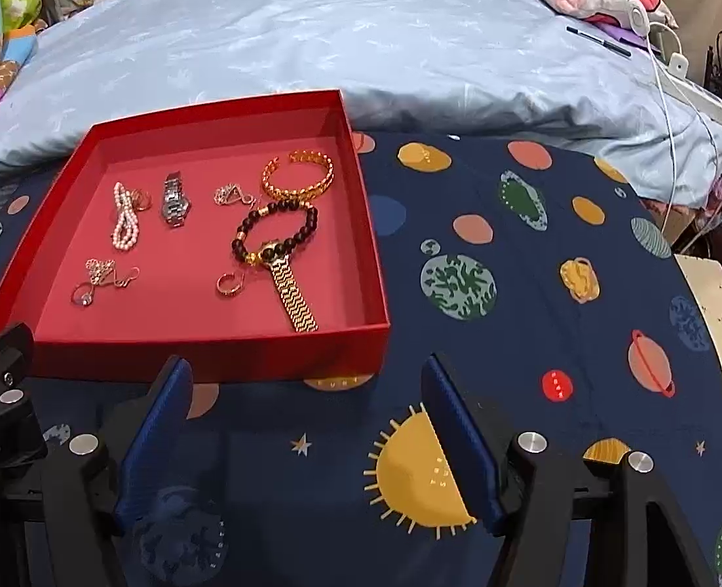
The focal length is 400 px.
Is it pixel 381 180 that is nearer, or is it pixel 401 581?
pixel 401 581

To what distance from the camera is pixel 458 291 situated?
0.841ft

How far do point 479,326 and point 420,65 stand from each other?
0.306 m

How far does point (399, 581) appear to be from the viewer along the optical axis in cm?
15.6

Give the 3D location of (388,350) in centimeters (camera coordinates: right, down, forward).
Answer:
(1.6, 3.2, 23.0)

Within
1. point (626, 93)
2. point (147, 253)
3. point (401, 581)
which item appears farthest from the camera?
point (626, 93)

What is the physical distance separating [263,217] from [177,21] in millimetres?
500

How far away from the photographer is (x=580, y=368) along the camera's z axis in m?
0.224

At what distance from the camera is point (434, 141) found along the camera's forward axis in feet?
1.174

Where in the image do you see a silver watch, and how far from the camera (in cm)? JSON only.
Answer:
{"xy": [175, 200], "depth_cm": 28.3}

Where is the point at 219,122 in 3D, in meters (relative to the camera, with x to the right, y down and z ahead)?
(-0.124, -0.153, 0.324)

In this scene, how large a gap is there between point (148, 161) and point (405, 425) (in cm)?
32.3

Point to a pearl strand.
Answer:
(126, 218)

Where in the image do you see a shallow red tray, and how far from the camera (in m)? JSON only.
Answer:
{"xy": [213, 361], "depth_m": 0.190}

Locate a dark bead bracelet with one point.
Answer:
(278, 233)

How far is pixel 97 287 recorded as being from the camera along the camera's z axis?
24.7 centimetres

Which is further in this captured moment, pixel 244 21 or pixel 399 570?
pixel 244 21

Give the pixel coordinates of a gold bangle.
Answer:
(299, 177)

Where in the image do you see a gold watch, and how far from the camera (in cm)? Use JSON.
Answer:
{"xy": [291, 295], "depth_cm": 24.6}

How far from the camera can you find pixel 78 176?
11.05 inches

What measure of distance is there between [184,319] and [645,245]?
1.217ft

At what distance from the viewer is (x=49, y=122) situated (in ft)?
1.067

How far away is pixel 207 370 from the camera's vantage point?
0.651 ft
